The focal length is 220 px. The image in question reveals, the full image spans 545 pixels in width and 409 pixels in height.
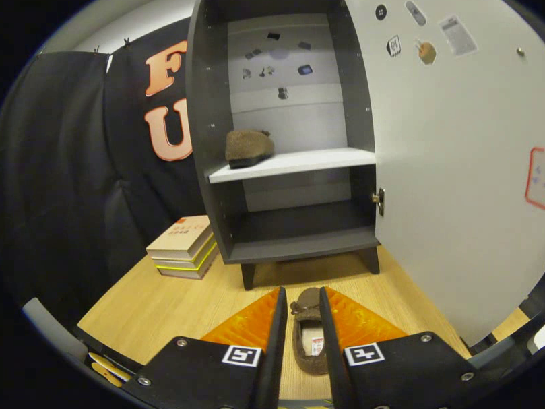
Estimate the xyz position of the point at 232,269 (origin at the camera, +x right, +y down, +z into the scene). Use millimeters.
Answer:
(-111, 200, 569)

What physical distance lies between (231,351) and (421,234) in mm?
297

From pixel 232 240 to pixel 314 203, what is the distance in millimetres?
286

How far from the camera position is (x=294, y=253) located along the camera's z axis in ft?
1.39

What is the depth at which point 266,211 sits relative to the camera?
2.160 ft

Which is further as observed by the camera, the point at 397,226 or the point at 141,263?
the point at 141,263

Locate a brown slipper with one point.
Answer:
(308,341)

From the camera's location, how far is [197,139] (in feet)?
1.21

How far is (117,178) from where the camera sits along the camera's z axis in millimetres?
896

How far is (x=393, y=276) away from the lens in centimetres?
40.9

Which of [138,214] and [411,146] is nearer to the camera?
[411,146]

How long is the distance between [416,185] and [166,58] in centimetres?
109.5

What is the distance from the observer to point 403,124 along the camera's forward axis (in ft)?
0.84

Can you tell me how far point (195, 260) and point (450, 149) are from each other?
0.58 m

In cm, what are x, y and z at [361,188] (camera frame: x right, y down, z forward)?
(22.1, -4.6, 51.8)

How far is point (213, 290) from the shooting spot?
1.615ft

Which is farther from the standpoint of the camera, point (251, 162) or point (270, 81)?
point (270, 81)

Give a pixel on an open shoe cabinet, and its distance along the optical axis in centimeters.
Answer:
(210,149), 41.8 centimeters

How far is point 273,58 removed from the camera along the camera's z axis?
0.54 meters
